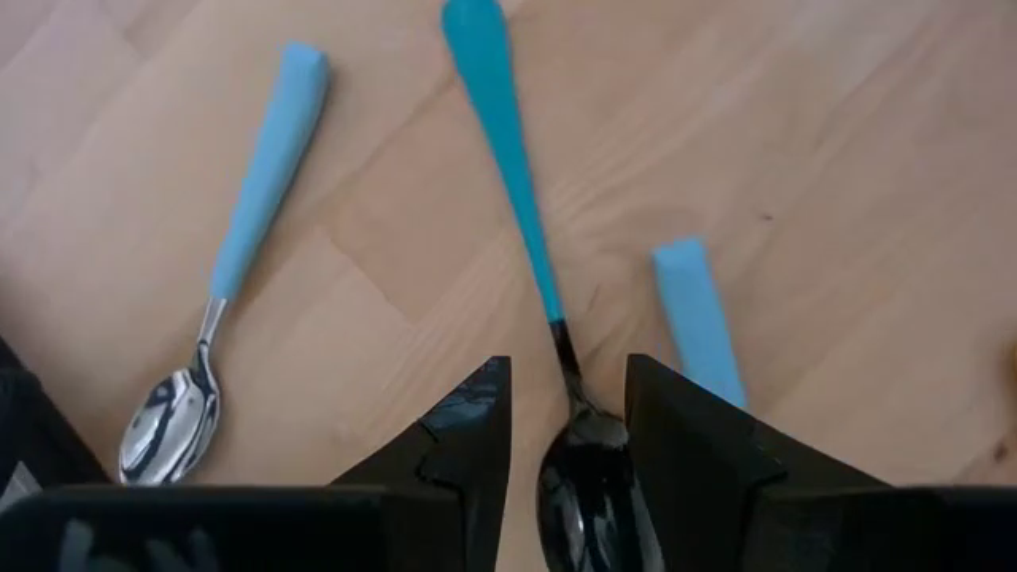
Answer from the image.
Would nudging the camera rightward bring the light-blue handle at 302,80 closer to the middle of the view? No
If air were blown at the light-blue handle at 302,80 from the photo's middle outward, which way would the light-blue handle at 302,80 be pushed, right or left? Left
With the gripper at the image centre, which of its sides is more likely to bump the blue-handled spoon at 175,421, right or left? Left
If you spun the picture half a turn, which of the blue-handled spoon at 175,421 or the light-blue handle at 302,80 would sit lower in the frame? The light-blue handle
